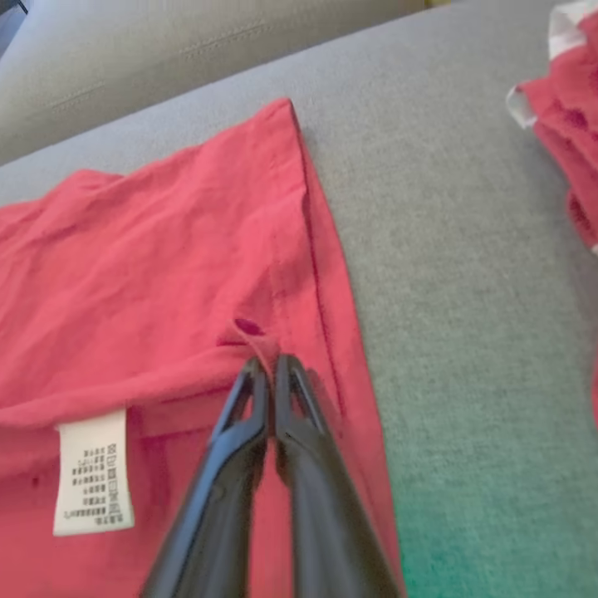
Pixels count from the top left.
1. Give the 3D coordinates of the label relative to the camera origin, in centimeters, with the axis convention x right, y down, z forward.
(-4.7, 4.8, 11.0)
